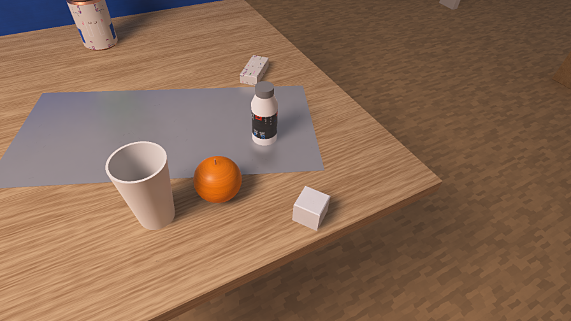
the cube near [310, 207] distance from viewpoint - 0.470 meters
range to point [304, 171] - 0.567 meters
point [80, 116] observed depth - 0.639 meters
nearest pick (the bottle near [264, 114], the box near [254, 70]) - The bottle
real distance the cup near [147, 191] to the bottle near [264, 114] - 0.223 meters
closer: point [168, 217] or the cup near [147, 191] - The cup near [147, 191]
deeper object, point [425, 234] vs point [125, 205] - Point [425, 234]
